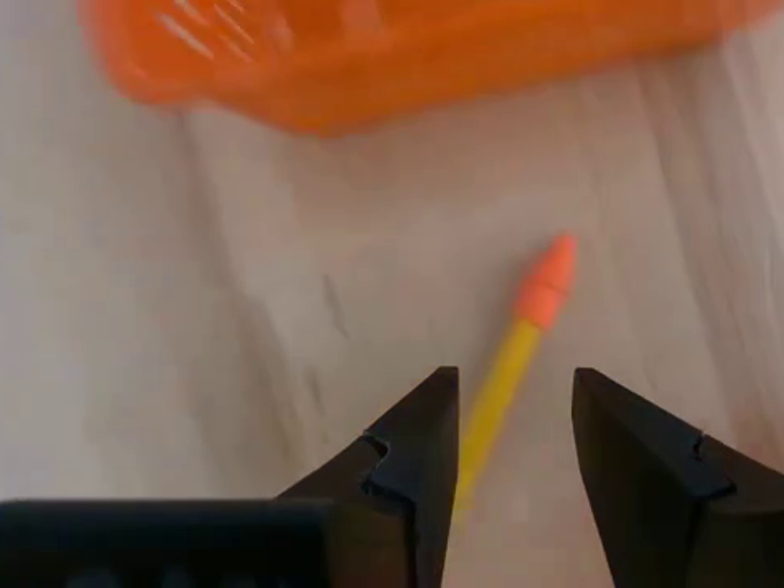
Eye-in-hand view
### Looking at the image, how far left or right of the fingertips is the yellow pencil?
My estimate is 0.3 inches right.

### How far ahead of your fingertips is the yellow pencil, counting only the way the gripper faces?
About 1.1 inches along the axis.

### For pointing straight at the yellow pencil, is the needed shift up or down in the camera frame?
Up in the wrist-cam view.

